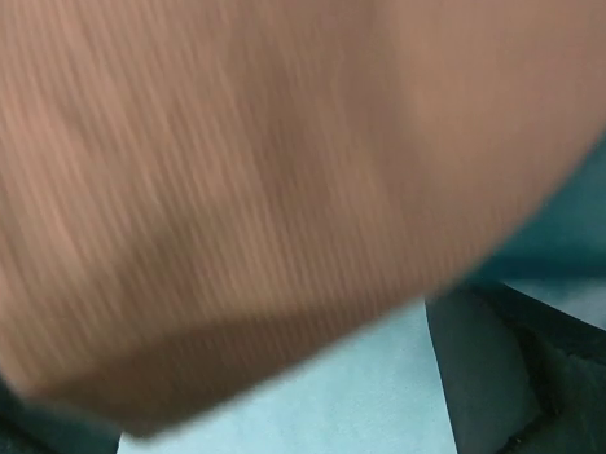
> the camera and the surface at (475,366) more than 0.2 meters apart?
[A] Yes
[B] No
[B] No
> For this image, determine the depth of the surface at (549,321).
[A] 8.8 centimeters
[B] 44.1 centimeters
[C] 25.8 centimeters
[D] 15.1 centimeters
[A] 8.8 centimeters
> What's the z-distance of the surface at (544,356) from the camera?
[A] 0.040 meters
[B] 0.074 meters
[B] 0.074 meters
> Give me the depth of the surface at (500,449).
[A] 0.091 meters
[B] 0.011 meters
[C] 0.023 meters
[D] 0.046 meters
[A] 0.091 meters
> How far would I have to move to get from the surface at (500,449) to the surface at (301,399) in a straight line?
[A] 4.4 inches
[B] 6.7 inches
[A] 4.4 inches
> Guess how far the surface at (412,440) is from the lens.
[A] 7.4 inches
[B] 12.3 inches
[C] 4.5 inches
[A] 7.4 inches
